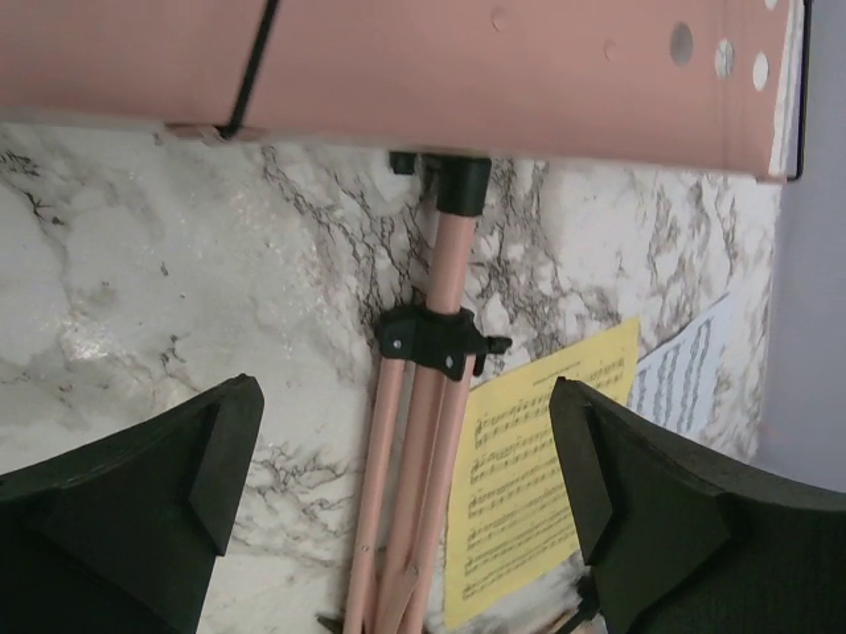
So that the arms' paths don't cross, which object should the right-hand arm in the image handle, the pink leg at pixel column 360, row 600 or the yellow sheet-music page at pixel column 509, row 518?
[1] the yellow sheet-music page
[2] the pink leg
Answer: [1]
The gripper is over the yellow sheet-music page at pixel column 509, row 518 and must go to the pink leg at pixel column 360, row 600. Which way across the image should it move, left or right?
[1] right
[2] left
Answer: [2]
